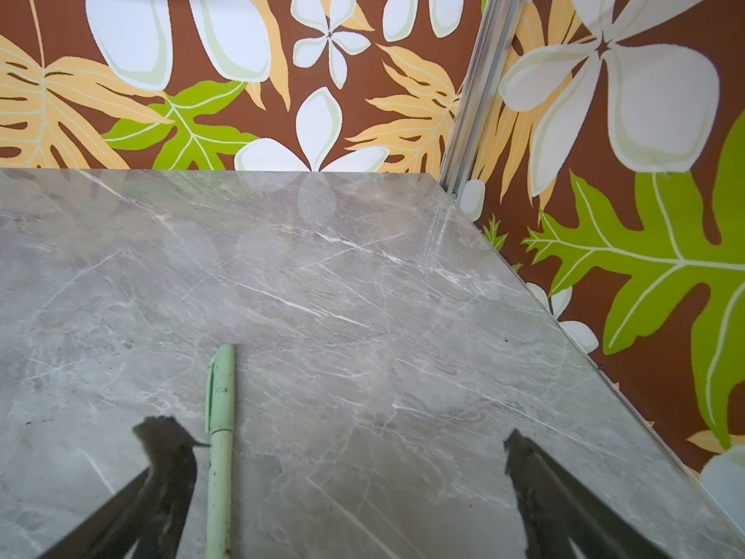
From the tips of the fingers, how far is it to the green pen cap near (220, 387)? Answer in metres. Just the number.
0.130

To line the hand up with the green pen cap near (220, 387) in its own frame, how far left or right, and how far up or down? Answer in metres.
0.079 left and 0.058 down

